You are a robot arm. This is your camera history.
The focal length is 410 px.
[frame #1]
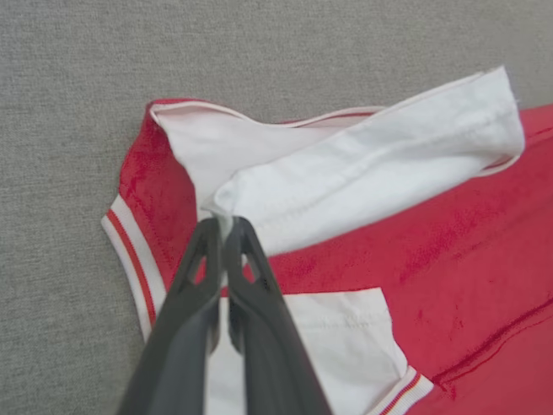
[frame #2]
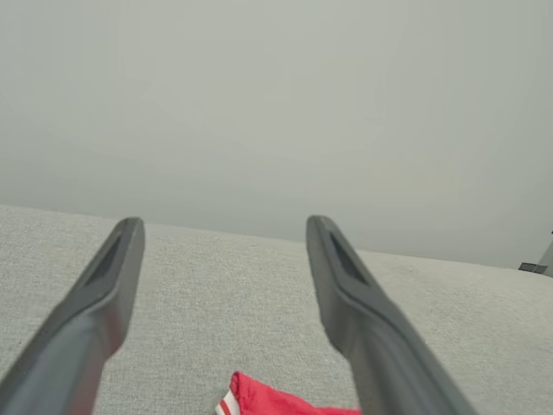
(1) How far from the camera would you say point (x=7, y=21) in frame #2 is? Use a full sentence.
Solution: Measured from the camera, point (x=7, y=21) in frame #2 is 0.529 meters away.
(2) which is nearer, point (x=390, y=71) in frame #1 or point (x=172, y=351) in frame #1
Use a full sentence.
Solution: Comparing point (x=390, y=71) in frame #1 and point (x=172, y=351) in frame #1, the smaller distance from the camera belongs to point (x=172, y=351) in frame #1.
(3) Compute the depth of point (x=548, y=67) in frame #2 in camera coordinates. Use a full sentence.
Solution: Point (x=548, y=67) in frame #2 lies at roughly 0.721 meters from the camera.
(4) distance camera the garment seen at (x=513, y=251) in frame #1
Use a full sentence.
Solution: The distance from the camera to the garment seen at (x=513, y=251) in frame #1 is 0.299 meters.
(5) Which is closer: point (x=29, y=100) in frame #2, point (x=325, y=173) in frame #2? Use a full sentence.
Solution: Looking at point (x=29, y=100) in frame #2 and point (x=325, y=173) in frame #2, the camera sits closer to point (x=29, y=100) in frame #2.
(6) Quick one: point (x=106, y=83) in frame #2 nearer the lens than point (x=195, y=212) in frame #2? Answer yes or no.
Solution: Yes.
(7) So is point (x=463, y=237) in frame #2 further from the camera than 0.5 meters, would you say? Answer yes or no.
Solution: Yes.
